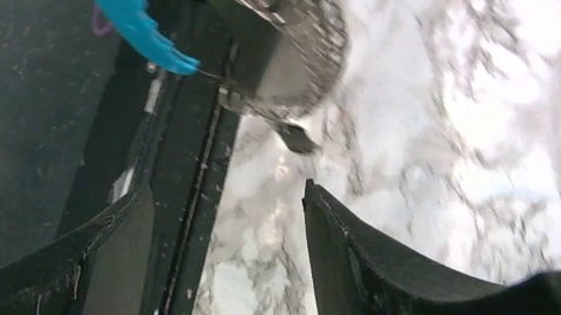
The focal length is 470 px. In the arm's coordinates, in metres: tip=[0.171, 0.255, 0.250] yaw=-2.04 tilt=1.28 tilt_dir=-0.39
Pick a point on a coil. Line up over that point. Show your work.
Coil: pixel (273, 8)
Spot straight below the gripper: (316, 274)
Offset right in the picture ≈ 0.019 m (measured parallel to the ground, though from here the point appears left of the landing spot)
Offset up in the picture ≈ 0.062 m
Picture right, in the arm's axes = (cos(yaw), sin(yaw)) = (cos(-2.04), sin(-2.04)) = (-0.452, -0.892)
Picture up, in the arm's axes = (-sin(yaw), cos(yaw)) = (0.892, -0.452)
Move = offset right × picture right + offset up × picture up = 0.019 × (-0.452, -0.892) + 0.062 × (0.892, -0.452) = (0.047, -0.045) m
Target = tip + move = (0.171, 0.255) + (0.047, -0.045) = (0.218, 0.210) m
Distance to move = √(0.047² + (-0.045)²) = 0.065 m
Lined up before moving (within 0.02 m)? 0.065 ≥ 0.02, so no
